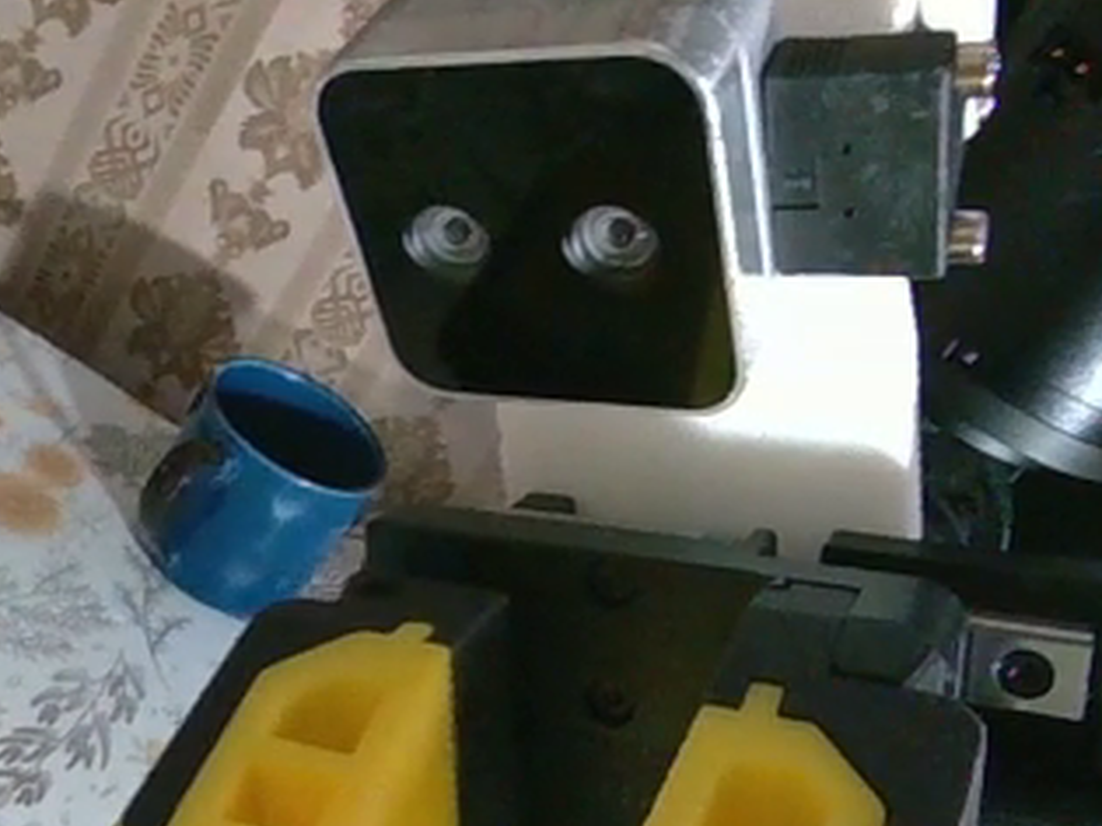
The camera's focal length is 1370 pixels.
From this view, does the blue cup appear wider than 0.11 m? True or false?
False
Centring the blue cup horizontally in the frame: does it need to travel right or left?
right
